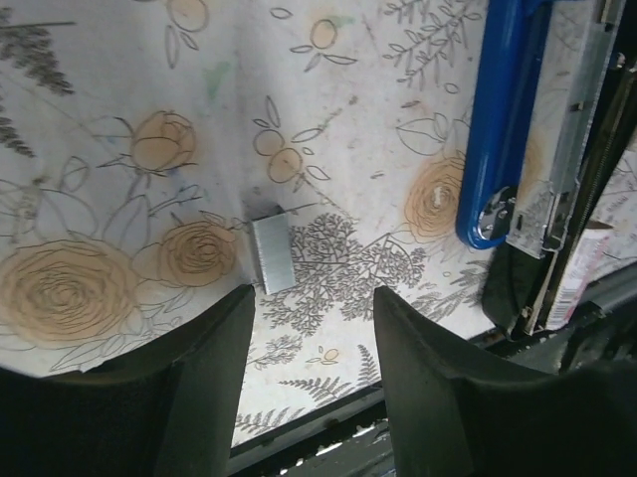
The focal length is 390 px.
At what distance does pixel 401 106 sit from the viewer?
0.459ft

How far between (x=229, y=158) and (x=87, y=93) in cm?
4.1

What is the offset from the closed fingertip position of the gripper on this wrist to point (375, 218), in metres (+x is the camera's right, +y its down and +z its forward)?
(0.026, -0.029, 0.011)

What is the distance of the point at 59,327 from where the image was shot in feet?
0.407

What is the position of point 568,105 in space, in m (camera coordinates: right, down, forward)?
(0.088, -0.049, 0.135)

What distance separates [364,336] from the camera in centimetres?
19.5

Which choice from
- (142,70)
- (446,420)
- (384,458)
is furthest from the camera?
(384,458)

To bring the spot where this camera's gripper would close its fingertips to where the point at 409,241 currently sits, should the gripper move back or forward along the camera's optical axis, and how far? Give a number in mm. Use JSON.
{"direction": "forward", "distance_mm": 27}

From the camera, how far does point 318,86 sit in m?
0.123

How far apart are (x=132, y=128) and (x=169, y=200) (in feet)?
0.077

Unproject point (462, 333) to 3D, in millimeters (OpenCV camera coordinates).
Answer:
(86, 55, 235)

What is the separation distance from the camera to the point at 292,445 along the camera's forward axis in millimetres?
228

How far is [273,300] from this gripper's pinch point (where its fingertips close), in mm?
18

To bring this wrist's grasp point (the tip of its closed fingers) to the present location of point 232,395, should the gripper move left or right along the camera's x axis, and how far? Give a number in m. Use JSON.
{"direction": "left", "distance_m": 0.023}

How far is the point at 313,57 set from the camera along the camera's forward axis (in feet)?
0.387

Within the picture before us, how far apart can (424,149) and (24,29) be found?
0.420ft

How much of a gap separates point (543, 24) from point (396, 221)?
8.6 cm

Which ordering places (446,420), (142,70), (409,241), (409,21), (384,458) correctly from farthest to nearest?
(384,458)
(409,241)
(409,21)
(142,70)
(446,420)

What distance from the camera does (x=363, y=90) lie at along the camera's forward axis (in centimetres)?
13.1

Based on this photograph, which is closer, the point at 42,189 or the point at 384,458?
the point at 42,189

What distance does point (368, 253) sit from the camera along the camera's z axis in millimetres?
169

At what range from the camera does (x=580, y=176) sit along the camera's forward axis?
0.546 ft

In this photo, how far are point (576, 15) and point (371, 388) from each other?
0.633 feet

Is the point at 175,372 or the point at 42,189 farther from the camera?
the point at 42,189

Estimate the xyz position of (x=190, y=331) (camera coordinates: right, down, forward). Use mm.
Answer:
(-33, 22, 97)

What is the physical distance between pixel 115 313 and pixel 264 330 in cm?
5.8

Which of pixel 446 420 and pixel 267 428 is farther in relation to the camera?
pixel 267 428
